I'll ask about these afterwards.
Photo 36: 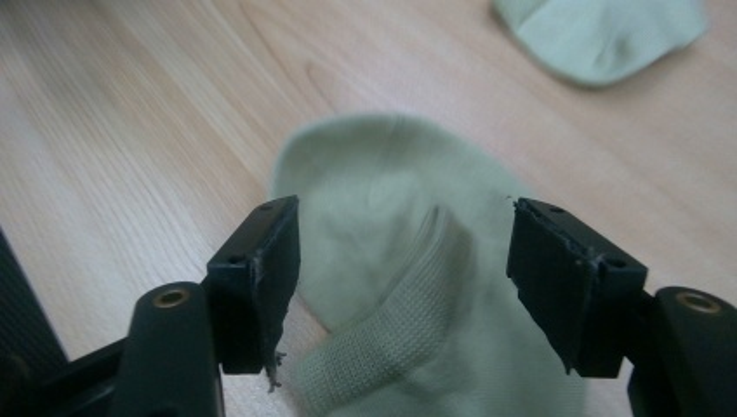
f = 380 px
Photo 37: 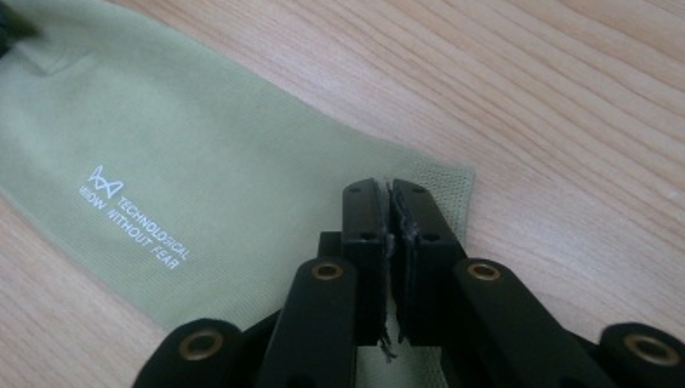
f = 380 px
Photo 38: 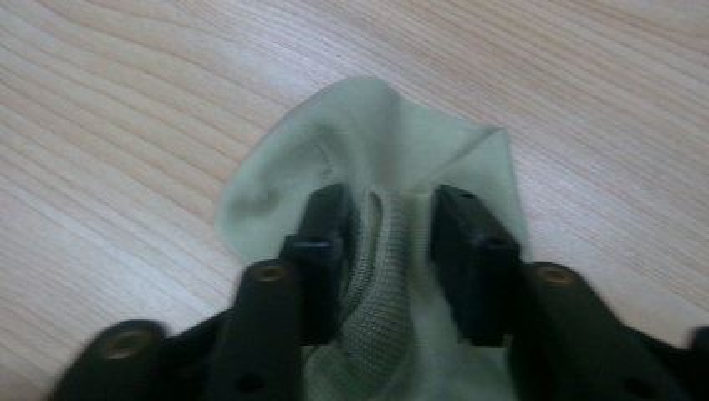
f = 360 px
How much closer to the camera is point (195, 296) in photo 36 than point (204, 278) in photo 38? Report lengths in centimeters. 4.7
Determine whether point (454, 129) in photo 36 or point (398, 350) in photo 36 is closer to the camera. point (398, 350) in photo 36
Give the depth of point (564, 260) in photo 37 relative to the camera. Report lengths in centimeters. 11.2
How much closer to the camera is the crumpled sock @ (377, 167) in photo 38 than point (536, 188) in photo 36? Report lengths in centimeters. 3.8
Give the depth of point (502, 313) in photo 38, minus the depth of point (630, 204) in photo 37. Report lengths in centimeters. -4.5
